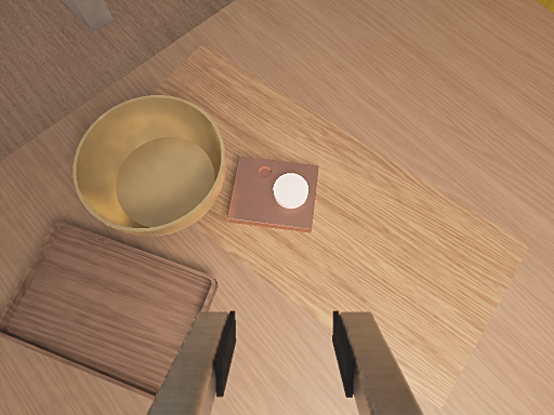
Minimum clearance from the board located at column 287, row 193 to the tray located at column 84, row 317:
7.7 centimeters
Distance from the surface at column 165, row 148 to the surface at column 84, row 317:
24.7 centimeters
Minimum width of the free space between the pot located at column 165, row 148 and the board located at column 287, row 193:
1.6 centimeters
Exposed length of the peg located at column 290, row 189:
1.1 centimeters
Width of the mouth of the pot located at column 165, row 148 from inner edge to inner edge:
17.9 centimeters
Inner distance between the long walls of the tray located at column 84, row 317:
14.3 centimeters
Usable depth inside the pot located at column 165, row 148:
6.7 centimeters
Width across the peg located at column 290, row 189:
4.7 centimeters
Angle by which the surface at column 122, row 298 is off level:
0 deg
